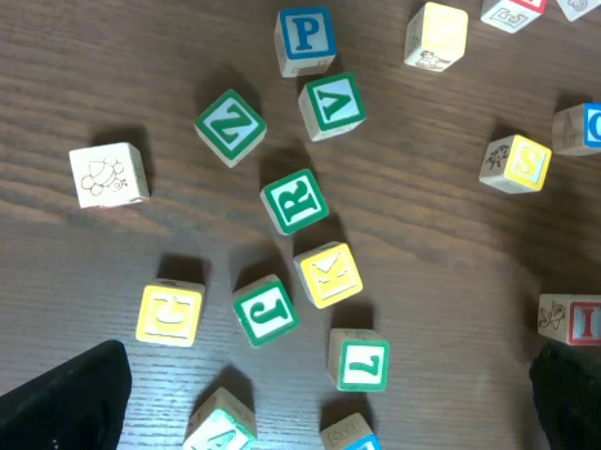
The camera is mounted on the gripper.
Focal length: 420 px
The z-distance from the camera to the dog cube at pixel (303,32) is 24.3 cm.
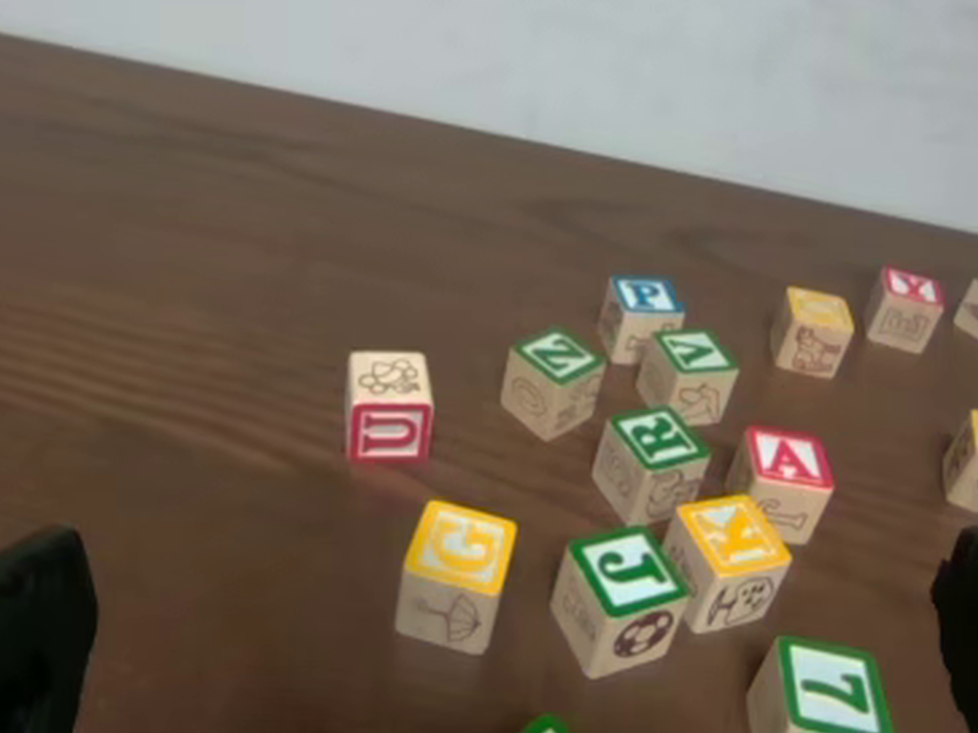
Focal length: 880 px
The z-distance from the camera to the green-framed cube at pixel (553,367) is 35.1 cm.
